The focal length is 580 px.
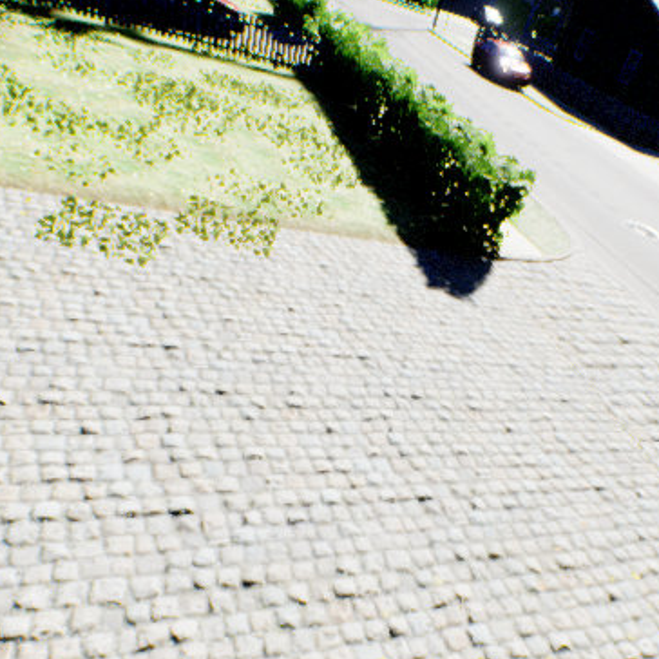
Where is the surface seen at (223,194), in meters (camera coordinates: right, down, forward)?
(-1.88, -2.40, 11.43)

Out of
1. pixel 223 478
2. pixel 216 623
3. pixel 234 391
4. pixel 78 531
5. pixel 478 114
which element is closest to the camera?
pixel 216 623

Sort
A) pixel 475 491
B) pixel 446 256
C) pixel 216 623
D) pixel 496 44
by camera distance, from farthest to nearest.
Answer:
pixel 496 44
pixel 446 256
pixel 475 491
pixel 216 623

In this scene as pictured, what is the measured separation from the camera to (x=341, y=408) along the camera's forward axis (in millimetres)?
7035

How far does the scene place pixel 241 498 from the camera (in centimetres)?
557

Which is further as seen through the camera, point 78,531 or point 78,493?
point 78,493

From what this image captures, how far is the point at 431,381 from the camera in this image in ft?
26.1

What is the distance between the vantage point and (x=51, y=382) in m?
6.37

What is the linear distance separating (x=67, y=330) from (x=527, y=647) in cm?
602

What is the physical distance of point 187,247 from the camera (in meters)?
9.45

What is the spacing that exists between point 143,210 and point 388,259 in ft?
13.6

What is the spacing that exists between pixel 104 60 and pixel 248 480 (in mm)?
14210

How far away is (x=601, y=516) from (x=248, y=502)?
4.15 metres

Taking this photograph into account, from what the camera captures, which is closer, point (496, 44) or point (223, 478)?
point (223, 478)

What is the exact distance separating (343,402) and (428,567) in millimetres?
2417

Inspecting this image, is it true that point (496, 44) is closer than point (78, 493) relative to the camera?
No

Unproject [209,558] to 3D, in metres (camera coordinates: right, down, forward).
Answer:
(-1.03, 2.00, 4.96)

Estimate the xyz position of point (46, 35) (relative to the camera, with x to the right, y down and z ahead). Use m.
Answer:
(-7.04, -7.29, 16.84)

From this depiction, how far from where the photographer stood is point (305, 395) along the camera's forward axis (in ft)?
23.2

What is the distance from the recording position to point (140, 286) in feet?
27.0

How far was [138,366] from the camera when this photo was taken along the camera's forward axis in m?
6.87

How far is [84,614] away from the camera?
14.3 ft

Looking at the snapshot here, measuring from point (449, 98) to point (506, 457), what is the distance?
22.0 metres
